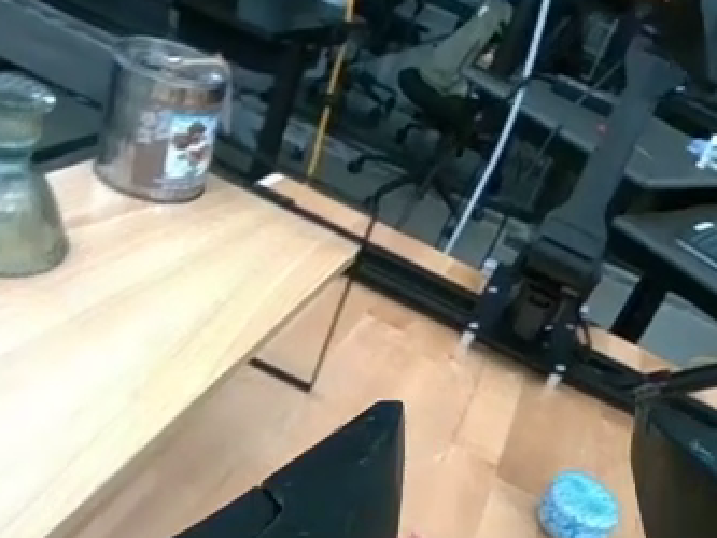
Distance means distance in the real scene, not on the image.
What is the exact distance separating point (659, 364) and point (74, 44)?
3.508 metres

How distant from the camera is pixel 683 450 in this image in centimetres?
8.1

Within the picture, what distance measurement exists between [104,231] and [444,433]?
1.100ft

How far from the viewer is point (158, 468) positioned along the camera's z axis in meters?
0.501

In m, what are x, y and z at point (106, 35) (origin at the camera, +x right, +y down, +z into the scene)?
(-1.256, -1.177, 3.795)

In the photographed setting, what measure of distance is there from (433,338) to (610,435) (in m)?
0.216

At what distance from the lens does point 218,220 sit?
524mm

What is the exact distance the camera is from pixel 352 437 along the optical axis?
89mm

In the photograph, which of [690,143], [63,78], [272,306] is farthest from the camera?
[63,78]

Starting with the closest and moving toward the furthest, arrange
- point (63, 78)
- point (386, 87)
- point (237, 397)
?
point (237, 397) < point (63, 78) < point (386, 87)

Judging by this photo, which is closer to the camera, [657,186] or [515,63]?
[657,186]

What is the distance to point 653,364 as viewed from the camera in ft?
2.808

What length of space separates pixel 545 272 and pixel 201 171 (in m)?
0.372

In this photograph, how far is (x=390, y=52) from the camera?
11.844ft

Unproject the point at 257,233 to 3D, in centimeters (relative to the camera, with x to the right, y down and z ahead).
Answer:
(-7.2, -2.5, 52.8)

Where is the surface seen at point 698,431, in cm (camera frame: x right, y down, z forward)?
(4.5, 2.2, 8.7)

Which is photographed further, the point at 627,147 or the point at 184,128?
the point at 627,147

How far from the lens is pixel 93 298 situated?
40.4 cm

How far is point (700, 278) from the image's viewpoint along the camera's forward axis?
105.4 centimetres

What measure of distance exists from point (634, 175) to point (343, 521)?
118.5cm

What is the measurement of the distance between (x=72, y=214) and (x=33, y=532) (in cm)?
24.8

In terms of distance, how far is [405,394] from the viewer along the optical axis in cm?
65.8

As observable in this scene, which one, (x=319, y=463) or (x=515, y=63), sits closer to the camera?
(x=319, y=463)
